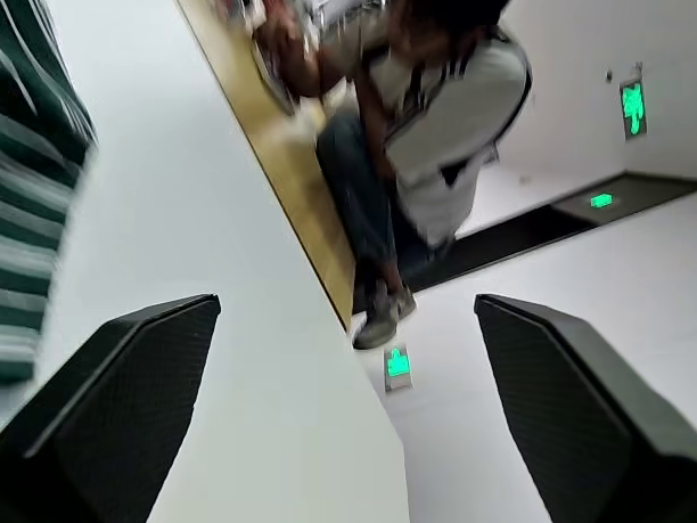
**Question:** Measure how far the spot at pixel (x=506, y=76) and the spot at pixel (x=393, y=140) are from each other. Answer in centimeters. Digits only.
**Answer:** 24.5

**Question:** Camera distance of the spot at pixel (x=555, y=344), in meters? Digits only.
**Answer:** 0.065

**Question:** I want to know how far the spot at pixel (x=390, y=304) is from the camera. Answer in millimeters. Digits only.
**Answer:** 826

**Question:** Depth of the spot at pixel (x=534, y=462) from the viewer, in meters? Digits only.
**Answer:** 0.072

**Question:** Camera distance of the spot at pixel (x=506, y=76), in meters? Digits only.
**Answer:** 0.669

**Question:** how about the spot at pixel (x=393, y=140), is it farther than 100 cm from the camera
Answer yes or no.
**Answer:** No

